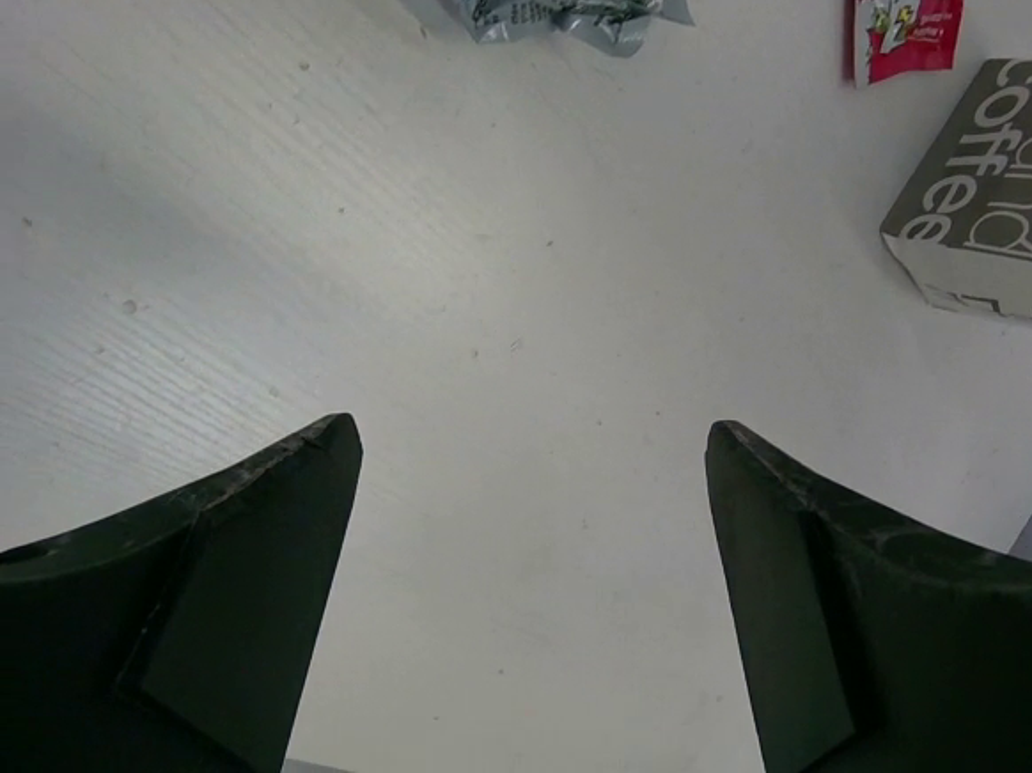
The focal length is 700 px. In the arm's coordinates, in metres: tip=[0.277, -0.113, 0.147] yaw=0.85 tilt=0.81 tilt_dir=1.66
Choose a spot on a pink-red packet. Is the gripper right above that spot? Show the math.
Pink-red packet: at (908, 0)
Where the gripper would land: (328, 305)
Gap right in the image ≈ 0.298 m
Gap up in the image ≈ 0.121 m
Image right, in the arm's axes = (cos(yaw), sin(yaw)) = (cos(0.85), sin(0.85)) = (0.660, 0.751)
Image up, in the arm's axes = (-sin(yaw), cos(yaw)) = (-0.751, 0.660)
Move = gap right × image right + gap up × image up = 0.298 × (0.660, 0.751) + 0.121 × (-0.751, 0.660) = (0.106, 0.304) m
New position = tip + move = (0.277, -0.113) + (0.106, 0.304) = (0.383, 0.191) m
Length of the move = √(0.106² + 0.304²) = 0.322 m
Lined up (within 0.02 m)? 0.322 ≥ 0.02, so no
